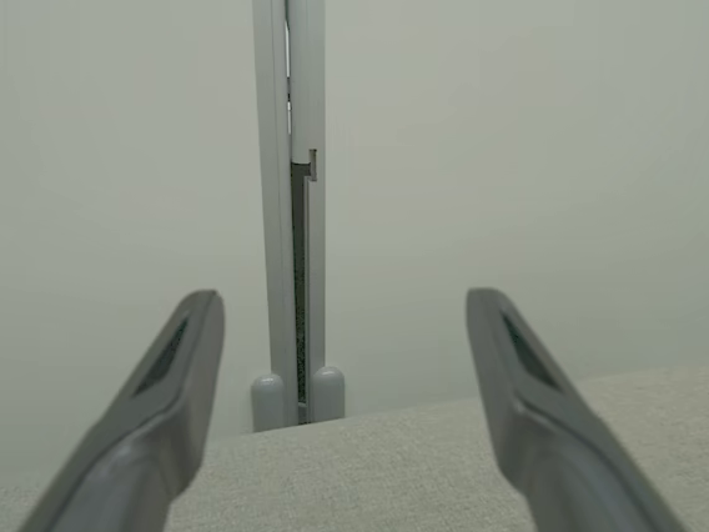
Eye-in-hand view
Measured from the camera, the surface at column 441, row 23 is 0.646 m away.
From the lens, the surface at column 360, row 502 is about 0.333 m away.
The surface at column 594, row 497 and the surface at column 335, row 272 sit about 0.641 m from each other.
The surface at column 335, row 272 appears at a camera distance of 0.705 m.
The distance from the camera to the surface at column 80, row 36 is 0.559 m.
